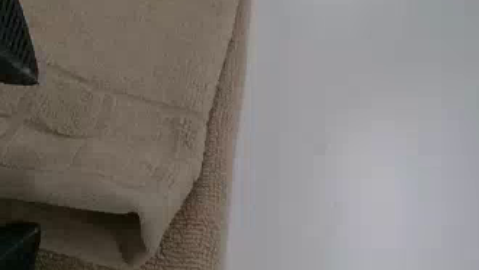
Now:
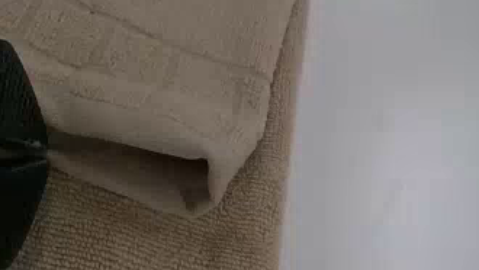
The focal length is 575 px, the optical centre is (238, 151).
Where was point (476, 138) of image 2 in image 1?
[419, 163]
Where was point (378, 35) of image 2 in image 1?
[318, 65]
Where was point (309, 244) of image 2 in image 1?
out of view
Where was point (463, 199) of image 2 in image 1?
[407, 226]
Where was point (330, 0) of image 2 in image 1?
[269, 33]
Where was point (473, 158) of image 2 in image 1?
[416, 184]
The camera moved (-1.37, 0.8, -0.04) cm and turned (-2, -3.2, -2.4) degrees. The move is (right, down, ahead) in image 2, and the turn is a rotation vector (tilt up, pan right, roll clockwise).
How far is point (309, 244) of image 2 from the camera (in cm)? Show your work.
In image 1: out of view, so can't triangulate
Depth ≈ 25.1 cm
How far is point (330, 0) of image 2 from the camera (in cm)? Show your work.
In image 1: (269, 33)
Lens distortion: small
With the camera's turn undone = (269, 33) rotated by (2, 3.2, 2.4) degrees = (307, 13)
Shift in x = 307 - 330 = -23 px
Pixels from centre = 307 - 238 = 69 px
Depth = (focal length * move right - pixels from centre * move ahead) / shift = (575 * (-1.37) - 69 * (-0.04)) / (-23) = (-787.75 - (-2.76)) / (-23) = -784.99 / (-23) = 34.1 cm
